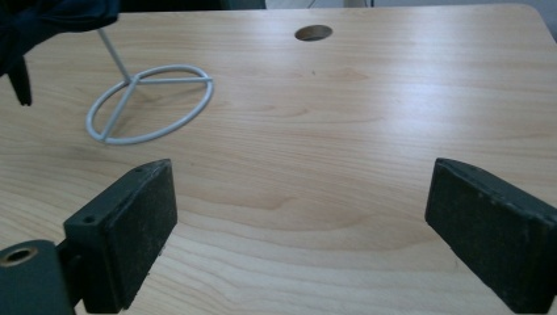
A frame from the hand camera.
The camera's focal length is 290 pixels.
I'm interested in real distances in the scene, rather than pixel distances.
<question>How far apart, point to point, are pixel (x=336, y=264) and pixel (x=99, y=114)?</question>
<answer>about 0.290 metres</answer>
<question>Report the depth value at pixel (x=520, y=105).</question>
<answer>about 0.226 metres</answer>
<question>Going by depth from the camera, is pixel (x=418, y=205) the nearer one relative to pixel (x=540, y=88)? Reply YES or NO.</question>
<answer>YES</answer>
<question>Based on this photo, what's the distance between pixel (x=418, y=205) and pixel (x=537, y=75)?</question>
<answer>about 0.186 metres</answer>
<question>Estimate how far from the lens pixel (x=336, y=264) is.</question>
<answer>about 0.162 metres</answer>
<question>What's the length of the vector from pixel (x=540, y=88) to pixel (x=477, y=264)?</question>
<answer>about 0.247 metres</answer>
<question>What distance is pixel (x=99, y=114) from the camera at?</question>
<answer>about 0.307 metres</answer>
